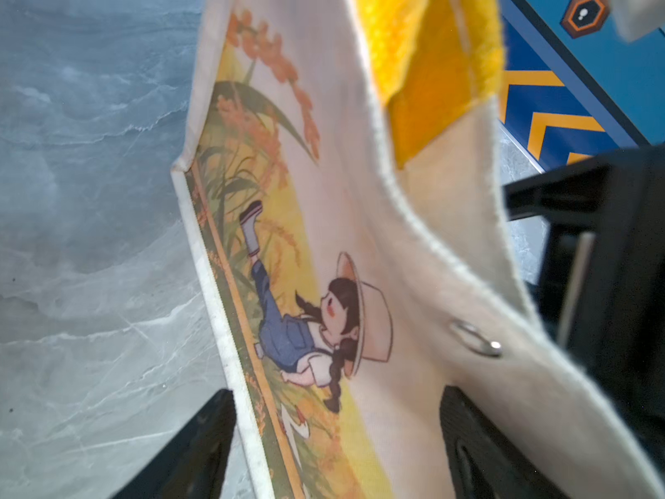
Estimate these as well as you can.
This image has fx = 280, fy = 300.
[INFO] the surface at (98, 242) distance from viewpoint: 22cm
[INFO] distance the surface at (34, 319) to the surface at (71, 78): 19cm
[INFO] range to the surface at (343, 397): 15cm
